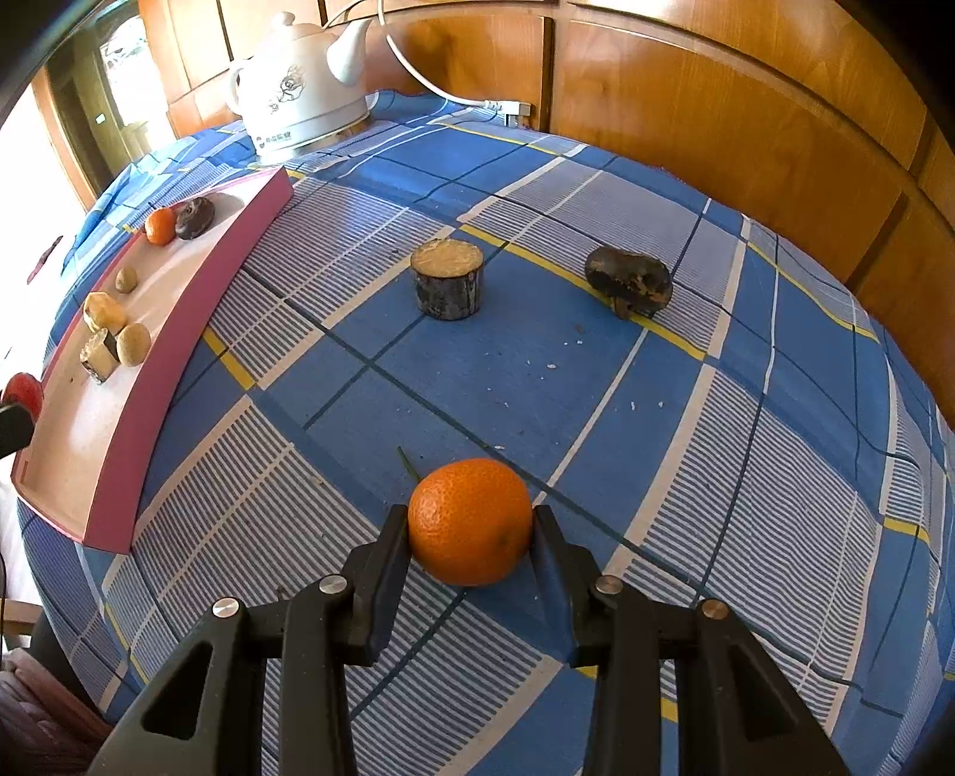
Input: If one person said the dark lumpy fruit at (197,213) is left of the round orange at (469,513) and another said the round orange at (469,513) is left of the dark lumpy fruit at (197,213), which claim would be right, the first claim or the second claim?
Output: the first claim
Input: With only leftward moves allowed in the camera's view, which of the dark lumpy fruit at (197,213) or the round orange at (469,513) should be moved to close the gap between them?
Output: the round orange
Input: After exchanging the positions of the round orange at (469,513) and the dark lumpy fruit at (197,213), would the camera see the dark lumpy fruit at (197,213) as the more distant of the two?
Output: no
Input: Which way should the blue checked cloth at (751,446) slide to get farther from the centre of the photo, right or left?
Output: right
